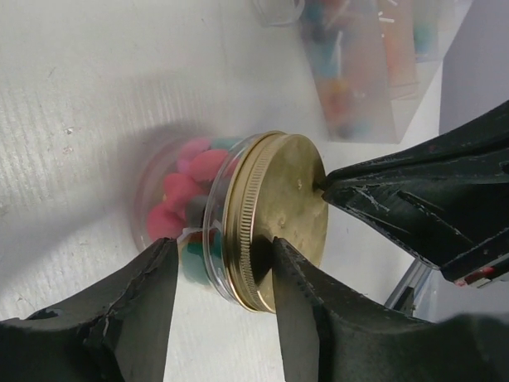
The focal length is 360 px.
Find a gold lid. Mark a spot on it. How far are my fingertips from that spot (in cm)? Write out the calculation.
Where the fingertips would meet: at (222, 247), depth ≈ 14.9 cm
Gold lid: at (276, 206), depth ≈ 15.3 cm
Forward = object depth − fingertip depth = 15.3 − 14.9 = 0.4 cm
Right of the fingertips ≈ 2.3 cm
Down from the fingertips ≈ -1.7 cm
Straight-line distance = √(forward² + right² + down²) = √(0.4² + 2.3² + (-1.7)²) = 2.9 cm
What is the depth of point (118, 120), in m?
0.148
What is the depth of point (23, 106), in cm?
12.3
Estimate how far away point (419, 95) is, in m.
0.374
